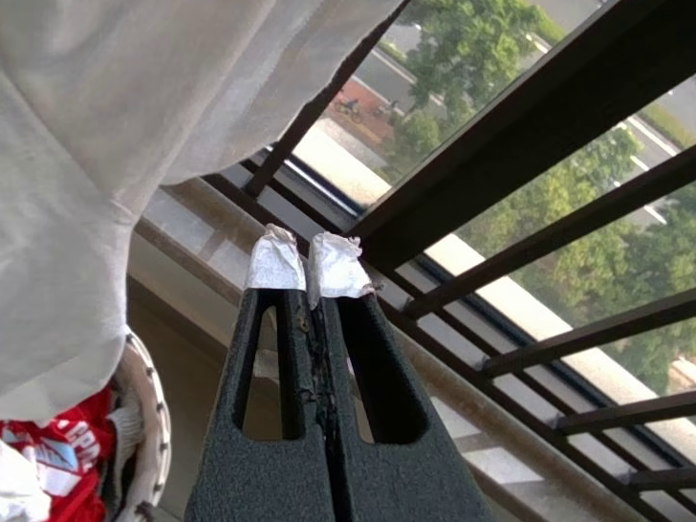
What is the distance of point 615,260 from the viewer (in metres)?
0.68

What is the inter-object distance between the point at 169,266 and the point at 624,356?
0.58m

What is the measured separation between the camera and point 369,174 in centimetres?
79.1

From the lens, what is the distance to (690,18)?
483 mm

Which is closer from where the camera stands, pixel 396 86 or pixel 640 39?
pixel 640 39

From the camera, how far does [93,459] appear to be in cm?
59.9

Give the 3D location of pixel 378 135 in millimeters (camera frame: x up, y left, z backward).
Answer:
(144, -31, -729)

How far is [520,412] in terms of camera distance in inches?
33.95

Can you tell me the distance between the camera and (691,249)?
63.0cm

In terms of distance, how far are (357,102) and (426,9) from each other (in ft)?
0.47

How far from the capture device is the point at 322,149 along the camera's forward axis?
79.1 centimetres

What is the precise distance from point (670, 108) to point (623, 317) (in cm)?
22.2

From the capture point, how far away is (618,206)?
572 millimetres

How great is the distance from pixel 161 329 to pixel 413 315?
0.43 meters

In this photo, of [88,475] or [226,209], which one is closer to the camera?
[88,475]

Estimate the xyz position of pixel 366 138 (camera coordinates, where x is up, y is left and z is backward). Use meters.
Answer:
(0.143, -0.019, -0.738)

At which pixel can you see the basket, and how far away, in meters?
[141, 434], 0.652 meters

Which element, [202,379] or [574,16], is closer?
[574,16]
